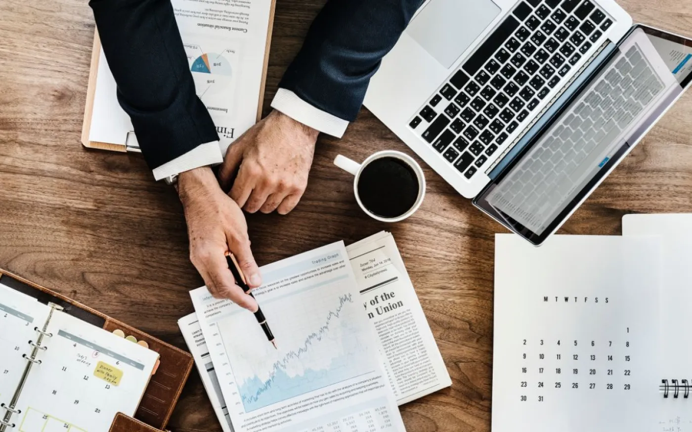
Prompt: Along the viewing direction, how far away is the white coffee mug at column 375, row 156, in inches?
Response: About 37.0 in

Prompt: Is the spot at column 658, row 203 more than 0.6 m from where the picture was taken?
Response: Yep

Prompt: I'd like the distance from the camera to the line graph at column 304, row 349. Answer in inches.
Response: About 38.1 in

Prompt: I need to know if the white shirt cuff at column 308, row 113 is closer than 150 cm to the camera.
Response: Yep

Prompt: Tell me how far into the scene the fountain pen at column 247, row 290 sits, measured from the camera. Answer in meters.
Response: About 0.949 m

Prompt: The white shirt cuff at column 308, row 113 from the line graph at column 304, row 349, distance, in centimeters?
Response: About 28.9 cm

